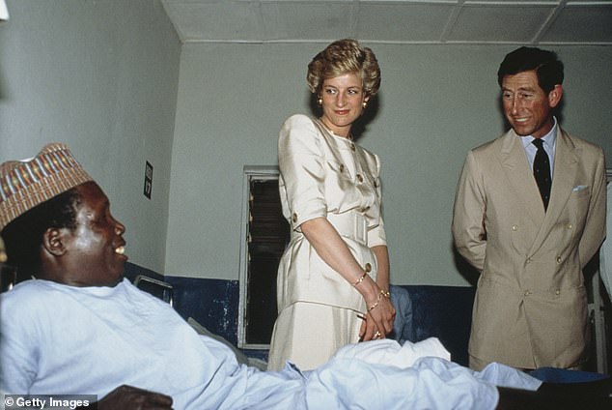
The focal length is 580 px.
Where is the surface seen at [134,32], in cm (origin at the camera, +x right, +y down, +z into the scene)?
(-123, -123, 415)

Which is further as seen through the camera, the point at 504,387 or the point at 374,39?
the point at 374,39

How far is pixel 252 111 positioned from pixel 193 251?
140 cm

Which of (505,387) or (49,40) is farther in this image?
(49,40)

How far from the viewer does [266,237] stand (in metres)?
5.29

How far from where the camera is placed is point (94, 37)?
3.39 m

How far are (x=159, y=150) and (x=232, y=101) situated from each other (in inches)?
35.7

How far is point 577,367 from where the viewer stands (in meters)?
2.93

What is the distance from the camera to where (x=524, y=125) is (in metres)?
3.17

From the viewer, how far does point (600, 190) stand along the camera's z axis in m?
3.15

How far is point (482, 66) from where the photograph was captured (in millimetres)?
5453

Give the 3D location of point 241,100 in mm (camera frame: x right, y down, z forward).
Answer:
(-598, -975, 5402)

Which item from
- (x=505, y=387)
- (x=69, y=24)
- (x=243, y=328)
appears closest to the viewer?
(x=505, y=387)

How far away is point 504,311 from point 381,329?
0.88 metres

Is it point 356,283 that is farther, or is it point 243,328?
point 243,328

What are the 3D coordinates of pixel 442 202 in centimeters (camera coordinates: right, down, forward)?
(124, -2, 525)

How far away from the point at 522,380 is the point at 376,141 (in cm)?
391

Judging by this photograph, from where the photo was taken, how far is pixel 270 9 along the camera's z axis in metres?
4.93

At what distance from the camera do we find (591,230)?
3.15m

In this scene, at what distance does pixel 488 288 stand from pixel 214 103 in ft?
10.7

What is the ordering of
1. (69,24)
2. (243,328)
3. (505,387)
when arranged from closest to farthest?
(505,387), (69,24), (243,328)

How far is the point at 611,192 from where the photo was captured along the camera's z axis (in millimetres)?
3230

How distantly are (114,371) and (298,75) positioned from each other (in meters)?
4.25
